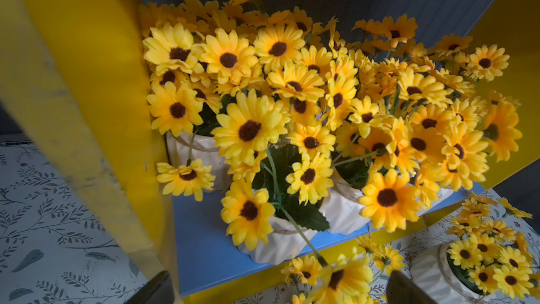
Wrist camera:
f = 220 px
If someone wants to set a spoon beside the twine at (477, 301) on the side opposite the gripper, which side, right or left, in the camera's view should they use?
right
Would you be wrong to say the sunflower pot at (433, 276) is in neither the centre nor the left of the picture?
no
